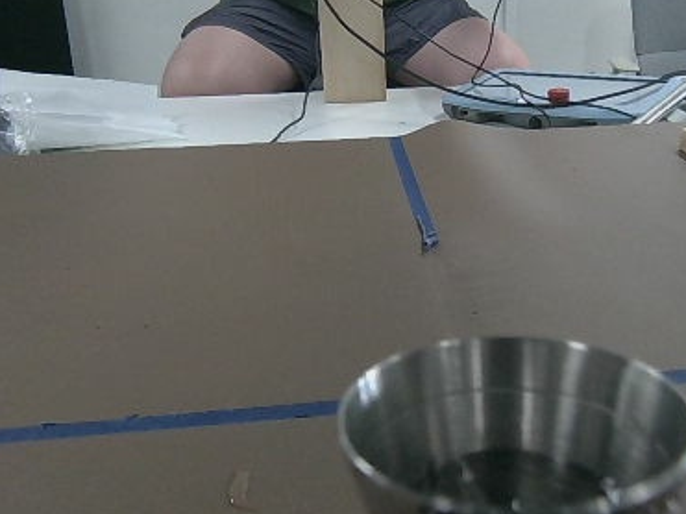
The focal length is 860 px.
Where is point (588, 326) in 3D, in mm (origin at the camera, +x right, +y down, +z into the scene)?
(112, 32, 385)

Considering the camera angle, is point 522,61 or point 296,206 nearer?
point 296,206

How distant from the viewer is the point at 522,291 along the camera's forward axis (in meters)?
0.42

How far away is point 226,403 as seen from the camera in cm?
35.0

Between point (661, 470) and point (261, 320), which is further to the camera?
point (261, 320)

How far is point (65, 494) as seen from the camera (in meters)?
0.30

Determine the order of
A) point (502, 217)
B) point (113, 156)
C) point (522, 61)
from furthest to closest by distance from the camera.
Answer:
point (522, 61), point (113, 156), point (502, 217)

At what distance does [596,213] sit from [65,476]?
341 millimetres

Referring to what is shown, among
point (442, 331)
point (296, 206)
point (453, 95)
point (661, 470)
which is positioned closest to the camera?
point (661, 470)

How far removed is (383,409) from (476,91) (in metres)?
1.05

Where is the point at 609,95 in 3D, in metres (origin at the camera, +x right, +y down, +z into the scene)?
(0.351, -0.214, 1.102)

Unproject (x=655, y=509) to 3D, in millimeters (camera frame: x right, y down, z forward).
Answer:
(65, 52, 174)

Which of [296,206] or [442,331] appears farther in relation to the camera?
[296,206]

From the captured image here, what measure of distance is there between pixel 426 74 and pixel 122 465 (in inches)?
50.57

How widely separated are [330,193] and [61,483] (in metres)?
0.31

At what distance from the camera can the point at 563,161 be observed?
61.9cm

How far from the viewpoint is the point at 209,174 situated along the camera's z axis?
2.083 ft

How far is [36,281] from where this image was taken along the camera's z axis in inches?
18.61

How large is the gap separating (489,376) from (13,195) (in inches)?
18.99

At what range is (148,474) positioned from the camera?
31.2 centimetres

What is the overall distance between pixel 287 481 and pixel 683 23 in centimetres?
224.4

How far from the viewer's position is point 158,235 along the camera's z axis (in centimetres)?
52.6

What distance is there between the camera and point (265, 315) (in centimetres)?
42.0
